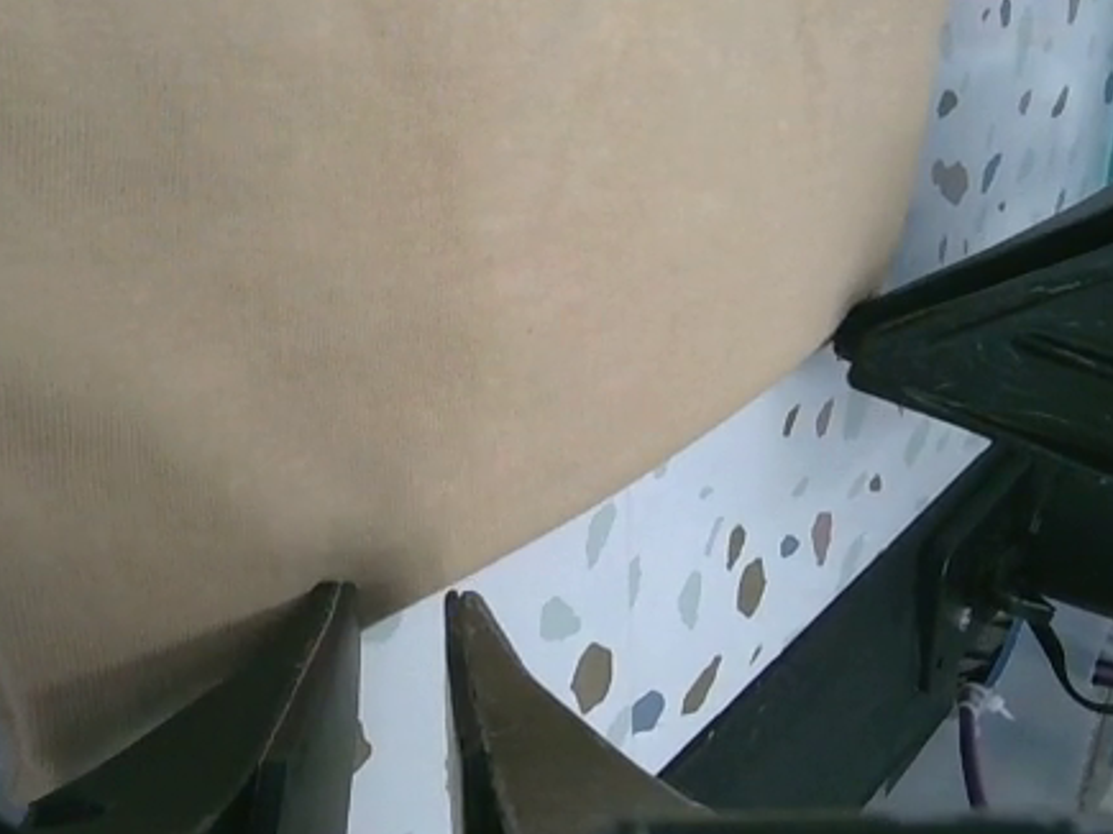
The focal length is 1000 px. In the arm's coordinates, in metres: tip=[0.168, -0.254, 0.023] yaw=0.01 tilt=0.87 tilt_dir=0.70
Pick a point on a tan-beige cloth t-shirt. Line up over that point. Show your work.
Tan-beige cloth t-shirt: at (326, 190)
Spot straight below the gripper: (376, 593)
Gap right in the picture ≈ -0.007 m
Gap up in the picture ≈ 0.060 m
Picture right, in the arm's axes = (cos(yaw), sin(yaw)) = (cos(0.01), sin(0.01)) = (1.000, 0.010)
Picture up, in the arm's axes = (-sin(yaw), cos(yaw)) = (-0.010, 1.000)
Move = gap right * picture right + gap up * picture up = -0.007 * (1.000, 0.010) + 0.060 * (-0.010, 1.000) = (-0.008, 0.060) m
Target = tip + move = (0.168, -0.254) + (-0.008, 0.060) = (0.160, -0.194) m
Distance to move = sqrt((-0.008)^2 + 0.060^2) = 0.061 m
Lined up before the move (within 0.02 m)? 0.061 >= 0.02, so no
